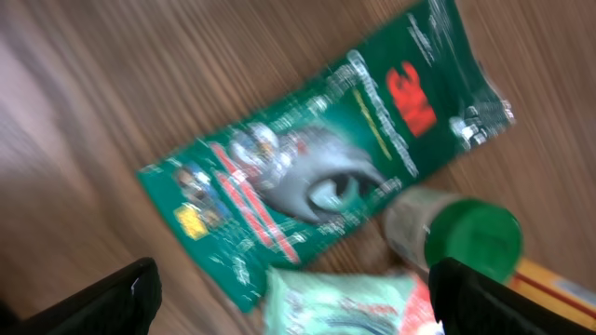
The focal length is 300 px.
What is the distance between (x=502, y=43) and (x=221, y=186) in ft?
0.999

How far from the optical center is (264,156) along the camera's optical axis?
23.2 centimetres

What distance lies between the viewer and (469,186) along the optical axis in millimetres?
301

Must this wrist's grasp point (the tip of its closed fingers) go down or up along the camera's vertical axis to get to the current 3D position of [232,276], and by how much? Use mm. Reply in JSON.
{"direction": "down", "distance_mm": 52}

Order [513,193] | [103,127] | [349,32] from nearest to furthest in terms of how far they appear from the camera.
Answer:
1. [103,127]
2. [349,32]
3. [513,193]

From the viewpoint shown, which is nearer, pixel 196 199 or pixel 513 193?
pixel 196 199

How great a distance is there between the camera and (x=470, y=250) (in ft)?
0.666

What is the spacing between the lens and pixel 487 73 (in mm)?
297

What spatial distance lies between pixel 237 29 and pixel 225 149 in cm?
9.4

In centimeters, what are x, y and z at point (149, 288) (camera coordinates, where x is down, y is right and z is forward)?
(3.6, -4.4, 8.9)

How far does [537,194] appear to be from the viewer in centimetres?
32.6

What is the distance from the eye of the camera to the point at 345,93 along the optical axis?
9.49 inches

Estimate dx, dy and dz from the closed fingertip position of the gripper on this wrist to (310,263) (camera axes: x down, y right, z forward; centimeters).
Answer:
(4.9, 1.1, 16.8)

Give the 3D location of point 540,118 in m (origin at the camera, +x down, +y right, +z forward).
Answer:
(-0.053, 0.258, 0.318)

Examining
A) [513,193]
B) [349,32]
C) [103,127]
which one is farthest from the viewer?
[513,193]

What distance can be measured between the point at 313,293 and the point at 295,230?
1.94 inches

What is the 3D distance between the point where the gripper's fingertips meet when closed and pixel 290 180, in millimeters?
144

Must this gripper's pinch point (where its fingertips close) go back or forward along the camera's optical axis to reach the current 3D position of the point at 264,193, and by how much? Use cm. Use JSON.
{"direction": "forward", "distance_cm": 13.8}

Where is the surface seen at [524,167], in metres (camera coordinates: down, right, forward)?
(-0.001, 0.240, 0.318)

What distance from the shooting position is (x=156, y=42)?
8.66 inches

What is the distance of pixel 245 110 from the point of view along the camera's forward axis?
0.787ft

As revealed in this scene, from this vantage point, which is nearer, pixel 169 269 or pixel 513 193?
pixel 169 269

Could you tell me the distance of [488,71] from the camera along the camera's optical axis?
29.7 centimetres

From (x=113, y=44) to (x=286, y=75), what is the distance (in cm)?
12.7

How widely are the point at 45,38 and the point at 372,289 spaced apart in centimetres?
29.7

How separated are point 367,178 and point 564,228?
0.265 meters

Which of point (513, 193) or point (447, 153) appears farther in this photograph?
point (513, 193)
